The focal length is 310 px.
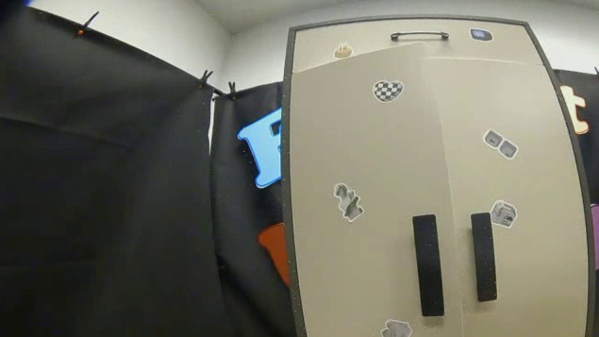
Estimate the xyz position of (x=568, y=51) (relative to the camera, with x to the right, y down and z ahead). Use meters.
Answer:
(1.301, -0.858, 1.053)

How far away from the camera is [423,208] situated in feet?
1.15

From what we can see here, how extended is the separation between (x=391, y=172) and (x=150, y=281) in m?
0.78

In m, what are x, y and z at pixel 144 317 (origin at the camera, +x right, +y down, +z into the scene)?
(-0.491, 0.431, 0.710)

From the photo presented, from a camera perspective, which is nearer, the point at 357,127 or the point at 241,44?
the point at 357,127

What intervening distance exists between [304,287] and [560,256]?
1.302 ft

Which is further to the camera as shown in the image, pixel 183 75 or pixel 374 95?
pixel 183 75

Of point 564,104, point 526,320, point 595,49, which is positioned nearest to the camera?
point 526,320

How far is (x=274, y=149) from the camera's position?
115.9 centimetres

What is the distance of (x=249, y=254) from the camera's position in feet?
3.55

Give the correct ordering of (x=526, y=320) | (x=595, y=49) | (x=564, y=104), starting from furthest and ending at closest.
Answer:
1. (x=595, y=49)
2. (x=564, y=104)
3. (x=526, y=320)

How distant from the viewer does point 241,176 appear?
1.17 m

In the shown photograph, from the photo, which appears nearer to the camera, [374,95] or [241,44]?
[374,95]

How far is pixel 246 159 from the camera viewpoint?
1200 millimetres

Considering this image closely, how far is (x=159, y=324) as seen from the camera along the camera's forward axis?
740 millimetres

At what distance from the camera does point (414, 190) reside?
0.36 meters

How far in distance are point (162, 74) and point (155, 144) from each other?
289 mm

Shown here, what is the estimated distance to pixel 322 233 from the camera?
418 mm

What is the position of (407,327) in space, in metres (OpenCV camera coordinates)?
(0.128, 0.226, 0.319)

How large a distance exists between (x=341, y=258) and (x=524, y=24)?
65.0cm

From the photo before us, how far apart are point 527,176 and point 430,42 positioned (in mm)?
333

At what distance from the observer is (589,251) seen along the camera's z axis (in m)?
0.29

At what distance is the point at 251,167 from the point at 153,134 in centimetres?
42.7
